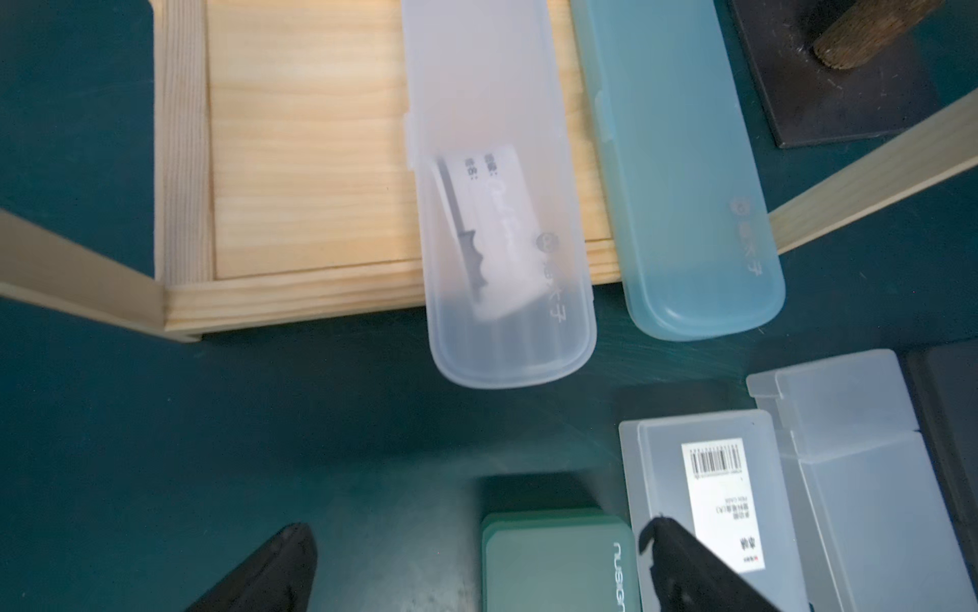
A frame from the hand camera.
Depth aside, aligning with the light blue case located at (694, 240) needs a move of 9.9 centimeters right and 4.7 centimeters up.
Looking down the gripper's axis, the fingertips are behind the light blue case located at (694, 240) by 9.8 centimeters.
